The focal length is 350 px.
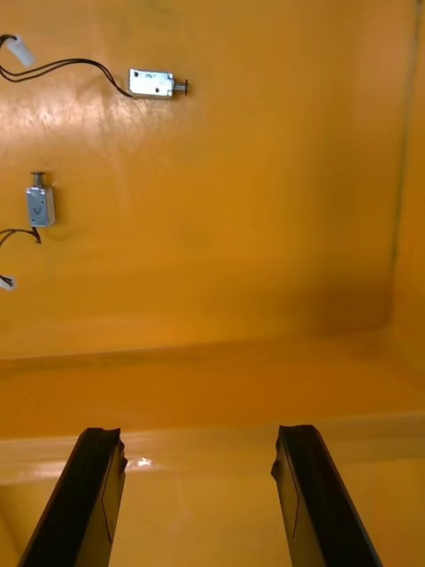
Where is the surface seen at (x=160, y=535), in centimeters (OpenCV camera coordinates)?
(-3.7, 22.0, 29.1)

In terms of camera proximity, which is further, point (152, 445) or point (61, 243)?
point (61, 243)

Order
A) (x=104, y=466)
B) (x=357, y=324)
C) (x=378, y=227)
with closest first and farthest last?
(x=104, y=466), (x=378, y=227), (x=357, y=324)

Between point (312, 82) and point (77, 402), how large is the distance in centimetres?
20.7

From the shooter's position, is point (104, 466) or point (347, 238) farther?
point (347, 238)

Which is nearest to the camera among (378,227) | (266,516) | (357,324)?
(378,227)

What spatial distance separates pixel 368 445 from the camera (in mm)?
167

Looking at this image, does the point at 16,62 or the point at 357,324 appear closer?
the point at 16,62

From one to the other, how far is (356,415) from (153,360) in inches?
4.70

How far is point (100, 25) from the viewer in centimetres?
16.2

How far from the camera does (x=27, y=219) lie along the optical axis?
195 millimetres

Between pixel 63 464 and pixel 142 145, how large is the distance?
0.554 ft

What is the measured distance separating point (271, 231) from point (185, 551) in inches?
11.31

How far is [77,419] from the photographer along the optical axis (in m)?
0.179

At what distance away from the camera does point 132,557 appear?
302mm

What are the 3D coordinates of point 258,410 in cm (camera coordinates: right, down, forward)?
(2.7, 6.7, 17.2)

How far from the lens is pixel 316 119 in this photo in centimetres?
17.6

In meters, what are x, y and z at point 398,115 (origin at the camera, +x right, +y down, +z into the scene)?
(0.099, -0.081, 0.174)

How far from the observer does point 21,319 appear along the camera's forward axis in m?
0.219

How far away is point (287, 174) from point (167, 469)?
0.164 metres

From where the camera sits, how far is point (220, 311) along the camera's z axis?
0.705ft

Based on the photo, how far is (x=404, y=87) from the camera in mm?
170

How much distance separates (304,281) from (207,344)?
0.236ft
